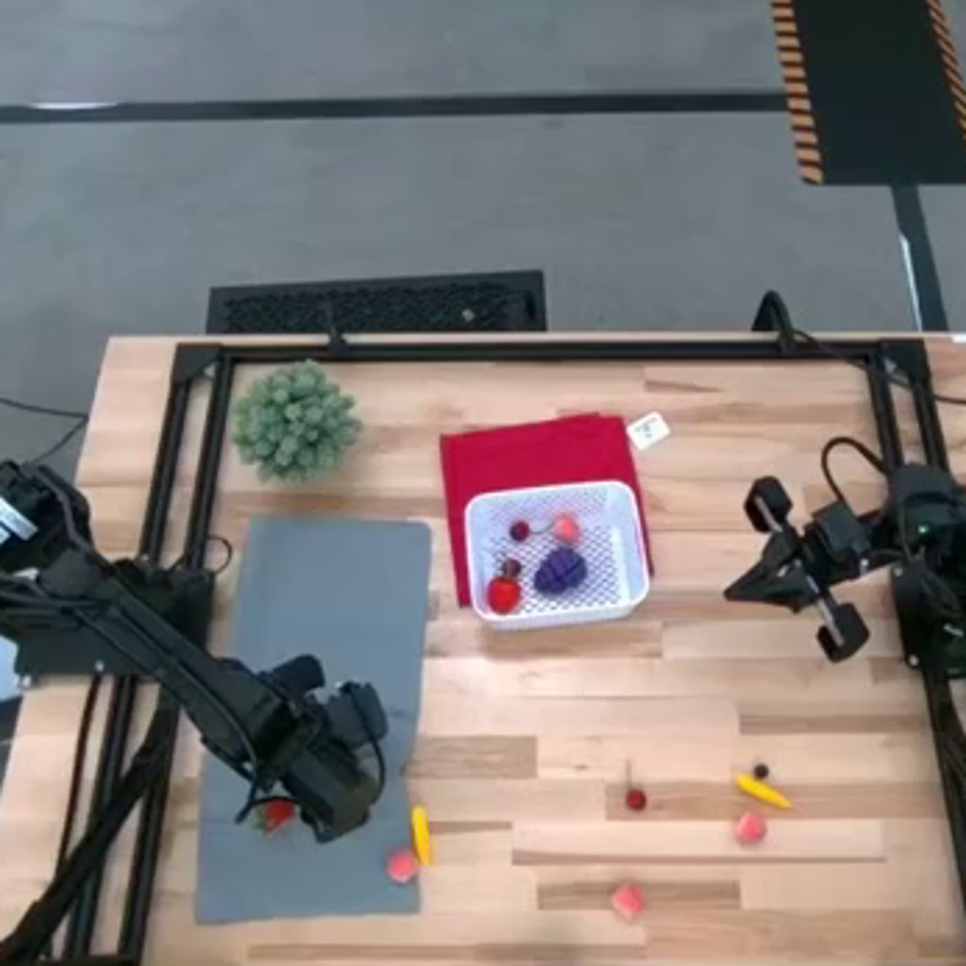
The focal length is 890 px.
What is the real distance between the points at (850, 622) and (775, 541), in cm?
10.3
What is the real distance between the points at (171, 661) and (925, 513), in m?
0.653
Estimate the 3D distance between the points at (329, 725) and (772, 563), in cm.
46.0
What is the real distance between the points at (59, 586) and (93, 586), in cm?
2.2
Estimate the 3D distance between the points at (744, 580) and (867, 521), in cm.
13.6
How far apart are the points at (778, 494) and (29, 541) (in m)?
0.663
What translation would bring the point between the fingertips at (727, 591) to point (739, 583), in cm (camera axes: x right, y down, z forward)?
1.0, -0.8, -0.2
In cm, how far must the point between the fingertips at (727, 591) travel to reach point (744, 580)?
1.9
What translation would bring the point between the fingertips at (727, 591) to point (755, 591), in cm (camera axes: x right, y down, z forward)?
2.5, -0.1, -0.8
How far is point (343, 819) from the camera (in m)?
0.781
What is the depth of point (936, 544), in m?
0.844
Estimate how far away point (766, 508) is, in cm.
90.3
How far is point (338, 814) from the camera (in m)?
0.768
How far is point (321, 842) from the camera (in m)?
0.858
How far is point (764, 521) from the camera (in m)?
0.927
